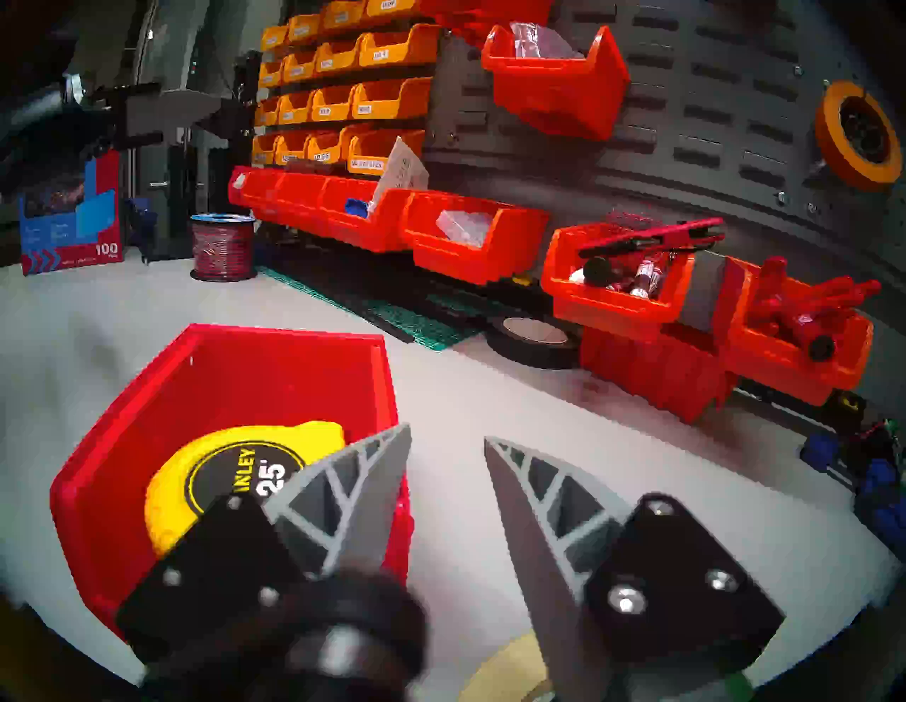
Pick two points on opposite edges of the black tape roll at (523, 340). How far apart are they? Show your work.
Actual size: about 10.8 cm
Edges: (486, 330), (578, 354)
Size in the image = sqrt((578 - 486)^2 + (354 - 330)^2) = 95 px
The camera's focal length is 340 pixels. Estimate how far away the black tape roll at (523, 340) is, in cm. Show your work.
Distance from the camera = focal length * actual size / size in the image = 340 * 10.8 / 95 = 38.7 cm
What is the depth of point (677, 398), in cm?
31.2
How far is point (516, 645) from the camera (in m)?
0.10
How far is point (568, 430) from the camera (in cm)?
27.4
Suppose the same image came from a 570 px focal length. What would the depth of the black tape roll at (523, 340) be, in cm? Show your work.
Distance from the camera = focal length * actual size / size in the image = 570 * 10.8 / 95 = 64.8 cm
